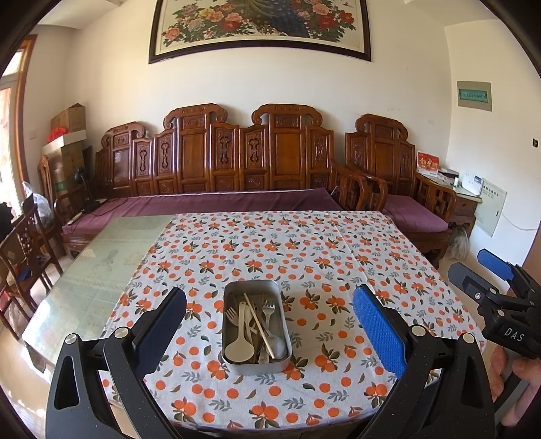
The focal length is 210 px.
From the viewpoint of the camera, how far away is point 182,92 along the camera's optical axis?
1.254 metres

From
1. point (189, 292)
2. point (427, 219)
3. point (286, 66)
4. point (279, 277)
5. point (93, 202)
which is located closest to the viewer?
point (189, 292)

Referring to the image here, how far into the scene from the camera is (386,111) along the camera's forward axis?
1.352 m

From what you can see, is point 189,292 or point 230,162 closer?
point 189,292

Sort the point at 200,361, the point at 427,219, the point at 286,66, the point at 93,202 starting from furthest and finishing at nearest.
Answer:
the point at 93,202 → the point at 286,66 → the point at 427,219 → the point at 200,361

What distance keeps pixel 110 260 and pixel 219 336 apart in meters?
0.521

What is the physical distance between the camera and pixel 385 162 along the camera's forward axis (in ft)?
4.798

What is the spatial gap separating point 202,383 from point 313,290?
0.348m

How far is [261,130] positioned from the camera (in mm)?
1396

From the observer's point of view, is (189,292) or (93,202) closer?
(189,292)

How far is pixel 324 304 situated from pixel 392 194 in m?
1.467

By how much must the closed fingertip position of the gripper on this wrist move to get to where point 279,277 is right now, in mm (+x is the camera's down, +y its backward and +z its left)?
(95, -422, -25)

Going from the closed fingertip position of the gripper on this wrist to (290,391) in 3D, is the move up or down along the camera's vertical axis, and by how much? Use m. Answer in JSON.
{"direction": "down", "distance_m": 0.250}

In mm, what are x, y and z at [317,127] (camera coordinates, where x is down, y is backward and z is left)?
(-765, -1387, -351)

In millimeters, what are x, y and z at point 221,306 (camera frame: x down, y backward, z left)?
(182, -462, 114)

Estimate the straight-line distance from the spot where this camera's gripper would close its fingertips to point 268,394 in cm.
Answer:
29.3

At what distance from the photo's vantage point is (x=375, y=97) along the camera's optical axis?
1.301 meters

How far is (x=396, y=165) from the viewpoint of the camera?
4.798ft

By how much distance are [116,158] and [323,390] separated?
2041 millimetres

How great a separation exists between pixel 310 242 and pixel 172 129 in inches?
54.26

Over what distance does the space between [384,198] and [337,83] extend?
1017 millimetres

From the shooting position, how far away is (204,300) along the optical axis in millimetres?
474

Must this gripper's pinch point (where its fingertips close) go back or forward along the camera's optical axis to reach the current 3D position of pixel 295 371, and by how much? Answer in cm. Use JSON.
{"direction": "forward", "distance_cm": 19.0}

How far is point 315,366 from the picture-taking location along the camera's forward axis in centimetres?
32.7

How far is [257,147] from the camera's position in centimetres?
143.0

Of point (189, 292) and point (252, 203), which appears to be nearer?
point (189, 292)

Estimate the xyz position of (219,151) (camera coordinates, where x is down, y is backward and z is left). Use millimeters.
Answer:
(-578, -1426, 370)
